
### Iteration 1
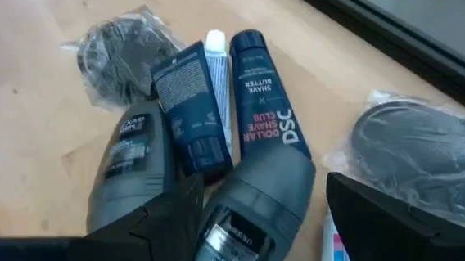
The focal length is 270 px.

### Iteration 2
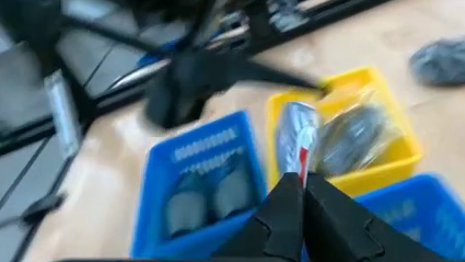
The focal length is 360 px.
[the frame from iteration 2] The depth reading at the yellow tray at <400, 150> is 25.8 cm.
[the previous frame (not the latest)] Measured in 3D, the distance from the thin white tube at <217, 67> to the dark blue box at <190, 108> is 4.8 cm.
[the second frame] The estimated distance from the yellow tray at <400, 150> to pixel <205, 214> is 17.0 cm.
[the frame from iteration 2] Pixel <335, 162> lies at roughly 29.9 cm from the camera.
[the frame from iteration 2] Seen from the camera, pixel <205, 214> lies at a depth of 31.1 cm.
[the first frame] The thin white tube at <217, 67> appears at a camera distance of 19.6 cm.
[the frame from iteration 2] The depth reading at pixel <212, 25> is 20.7 cm.
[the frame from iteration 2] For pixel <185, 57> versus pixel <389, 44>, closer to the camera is pixel <185, 57>.
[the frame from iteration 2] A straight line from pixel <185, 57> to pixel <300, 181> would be 13.1 cm long.
